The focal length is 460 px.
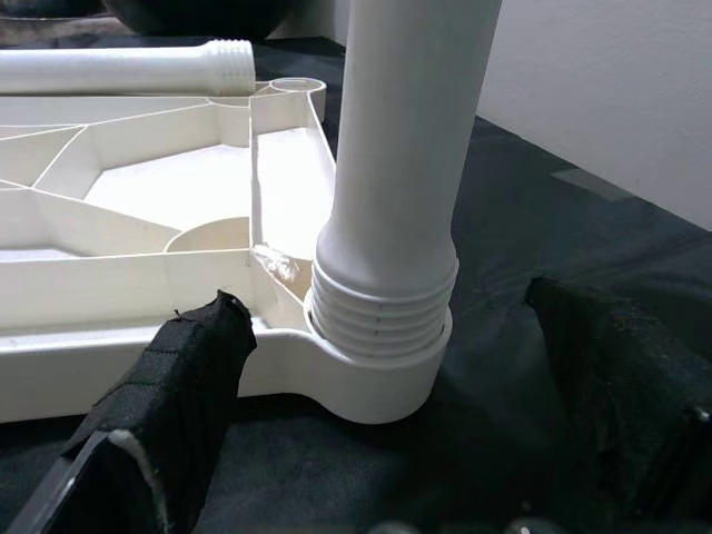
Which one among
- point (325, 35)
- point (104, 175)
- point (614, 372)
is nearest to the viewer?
point (614, 372)

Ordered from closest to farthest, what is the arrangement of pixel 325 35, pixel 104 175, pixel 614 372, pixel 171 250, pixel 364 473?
pixel 614 372 < pixel 364 473 < pixel 171 250 < pixel 104 175 < pixel 325 35

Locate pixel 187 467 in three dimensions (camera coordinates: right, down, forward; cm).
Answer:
(-2.6, 3.1, 7.0)

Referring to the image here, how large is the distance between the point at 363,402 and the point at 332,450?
20 mm

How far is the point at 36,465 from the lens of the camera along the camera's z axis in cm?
14.5

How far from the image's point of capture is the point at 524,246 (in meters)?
0.285

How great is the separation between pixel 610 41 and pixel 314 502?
0.448 metres

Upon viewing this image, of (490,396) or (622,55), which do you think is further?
(622,55)

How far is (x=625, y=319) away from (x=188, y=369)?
7.2 centimetres

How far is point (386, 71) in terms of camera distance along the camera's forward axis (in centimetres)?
10.6

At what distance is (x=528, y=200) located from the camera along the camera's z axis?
0.343 metres

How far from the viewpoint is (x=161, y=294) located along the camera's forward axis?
0.654 feet

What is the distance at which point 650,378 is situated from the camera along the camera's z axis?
66mm

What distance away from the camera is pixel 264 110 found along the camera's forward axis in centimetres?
41.5

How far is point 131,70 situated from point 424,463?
38.8 centimetres

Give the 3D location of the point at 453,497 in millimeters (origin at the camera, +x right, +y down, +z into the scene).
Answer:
(31, 74, 145)

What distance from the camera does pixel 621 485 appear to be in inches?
2.71

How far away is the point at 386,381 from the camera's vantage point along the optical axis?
15.1 cm

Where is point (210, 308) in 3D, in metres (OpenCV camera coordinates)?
(-0.029, 0.008, 0.089)

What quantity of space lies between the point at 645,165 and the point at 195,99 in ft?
1.303

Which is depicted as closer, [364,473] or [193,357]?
[193,357]

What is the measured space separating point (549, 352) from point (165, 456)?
75 millimetres

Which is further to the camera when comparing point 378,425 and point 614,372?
point 378,425
